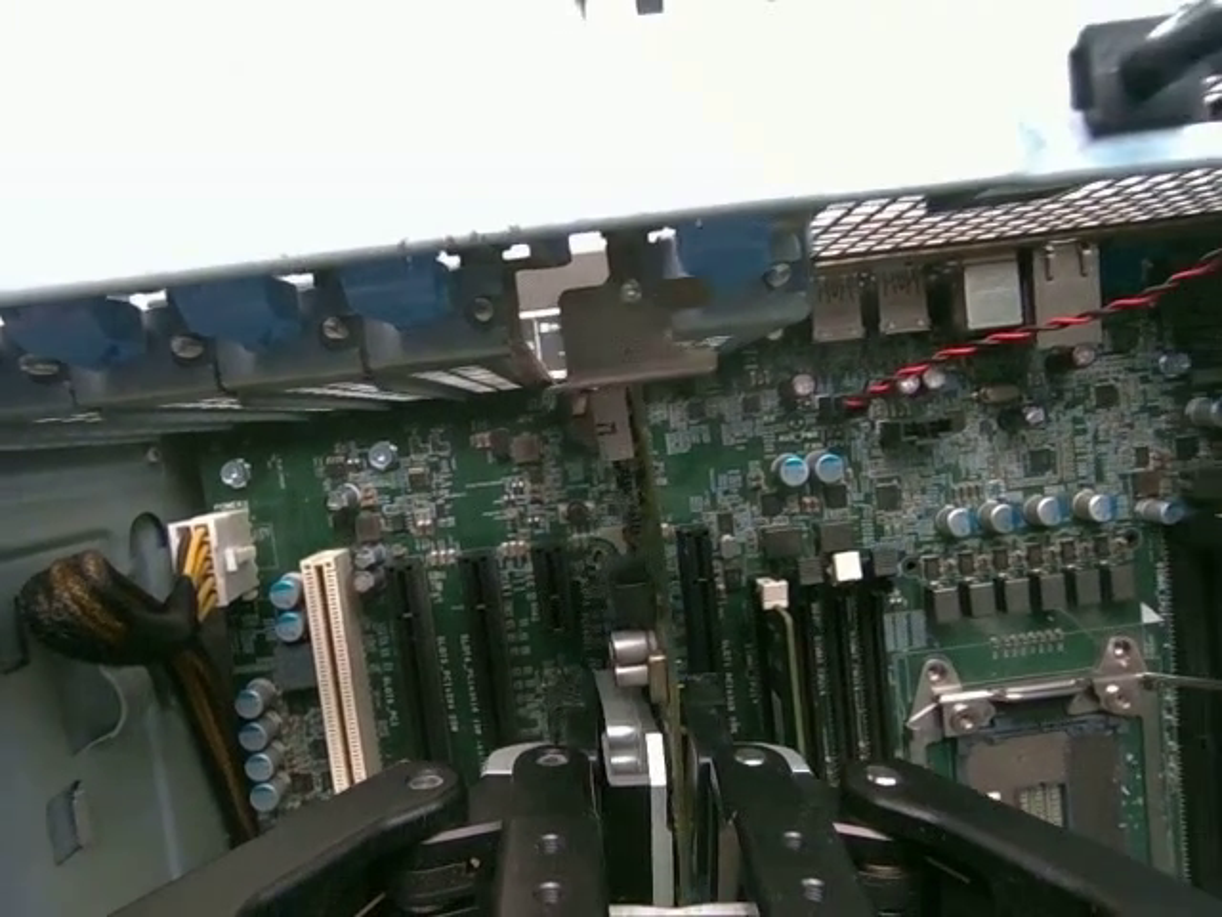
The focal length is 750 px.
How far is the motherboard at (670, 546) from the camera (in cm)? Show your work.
Physical span ≈ 26.8 cm
Edges: (252, 523), (1169, 575)
Apparent span = √((1169 - 252)² + (575 - 523)²) = 918 px
Distance = focal length × physical span / apparent span = 750 × 26.8 / 918 = 21.9 cm
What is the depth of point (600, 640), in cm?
21.7
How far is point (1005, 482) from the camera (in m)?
0.218
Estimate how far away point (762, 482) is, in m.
0.216
